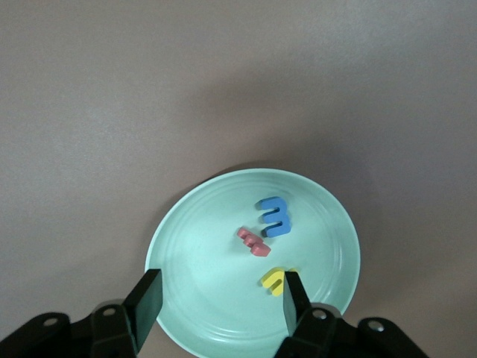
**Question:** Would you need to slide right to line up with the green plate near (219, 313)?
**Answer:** no

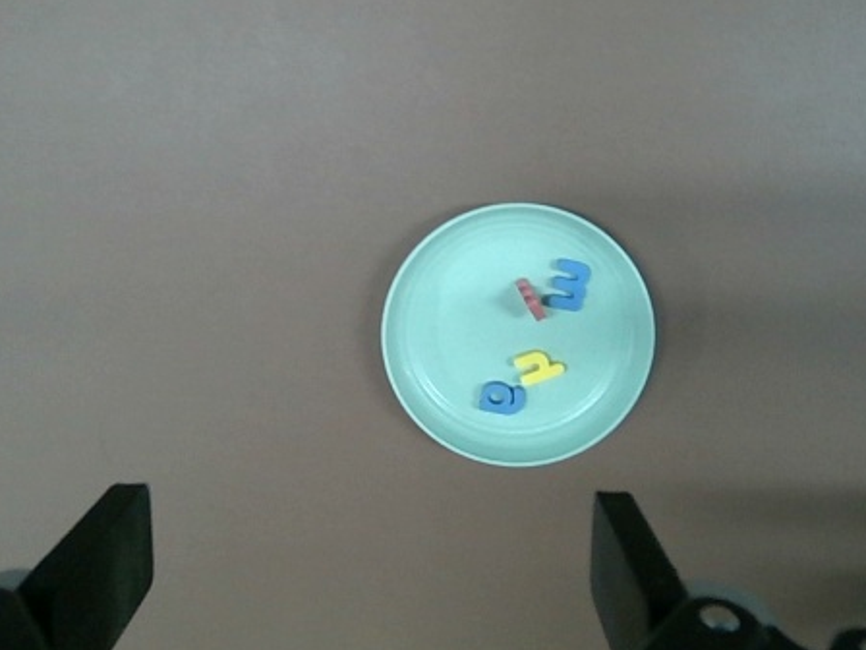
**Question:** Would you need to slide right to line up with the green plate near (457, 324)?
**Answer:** yes

